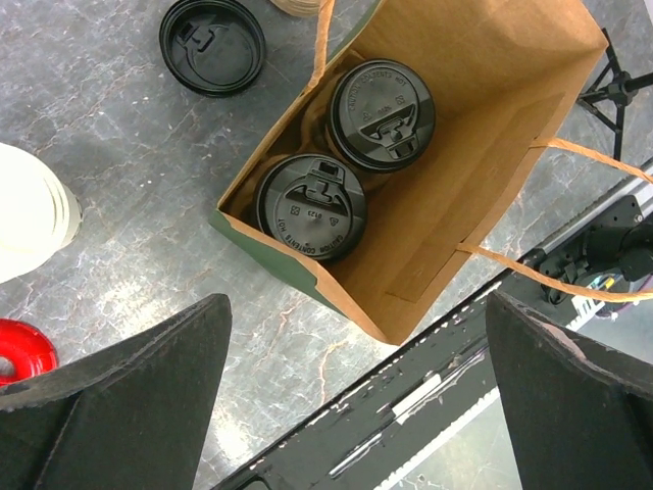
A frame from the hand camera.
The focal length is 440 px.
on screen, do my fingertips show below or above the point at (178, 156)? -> The fingertips appear below the point at (178, 156) in the camera image.
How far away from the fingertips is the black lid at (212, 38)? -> It's 14.4 in.
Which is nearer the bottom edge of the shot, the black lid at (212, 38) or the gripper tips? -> The gripper tips are closer to the bottom edge than the black lid at (212, 38).
